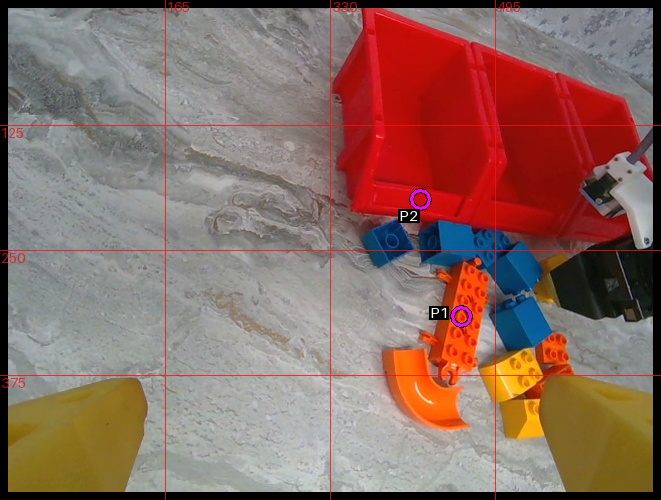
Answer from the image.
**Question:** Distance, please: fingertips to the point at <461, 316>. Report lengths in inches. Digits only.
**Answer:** 10.9

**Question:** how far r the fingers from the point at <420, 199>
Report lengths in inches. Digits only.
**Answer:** 10.7

